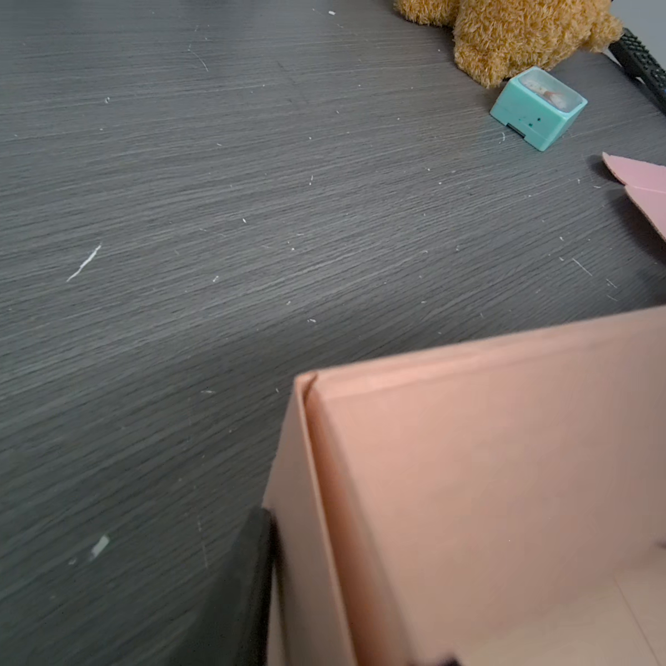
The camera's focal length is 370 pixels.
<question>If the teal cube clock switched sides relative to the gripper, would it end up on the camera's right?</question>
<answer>No</answer>
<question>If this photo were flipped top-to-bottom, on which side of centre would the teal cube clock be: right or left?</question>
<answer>Right</answer>
